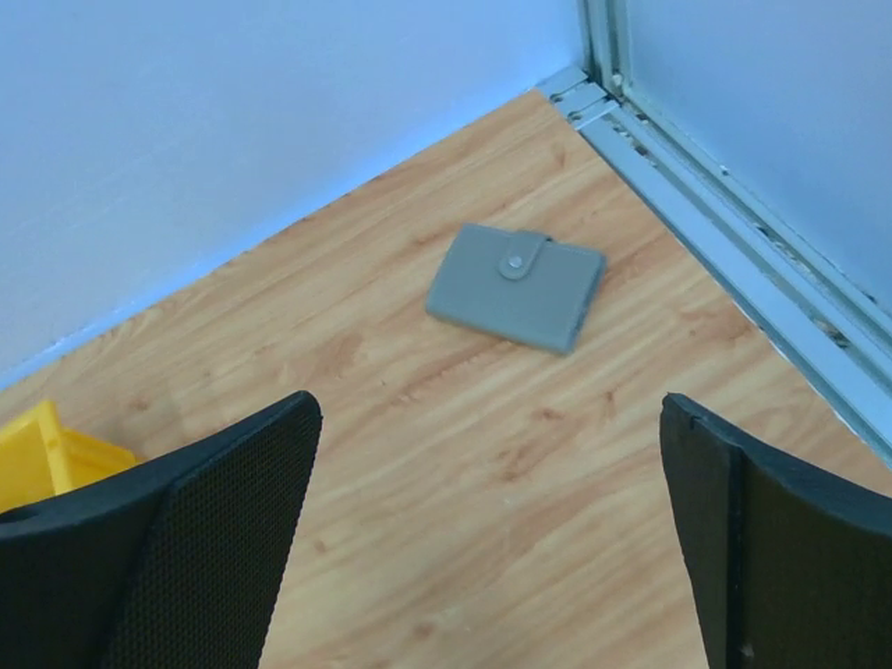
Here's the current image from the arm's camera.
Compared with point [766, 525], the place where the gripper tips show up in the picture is higher.
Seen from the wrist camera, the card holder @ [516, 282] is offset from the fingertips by 0.7 centimeters right.
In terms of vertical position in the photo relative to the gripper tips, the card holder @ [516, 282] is further up.
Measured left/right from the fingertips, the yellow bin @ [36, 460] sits 29.5 centimeters left.
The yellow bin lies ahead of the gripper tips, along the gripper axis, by 9.7 centimeters.
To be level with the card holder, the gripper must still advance 20.4 centimeters.
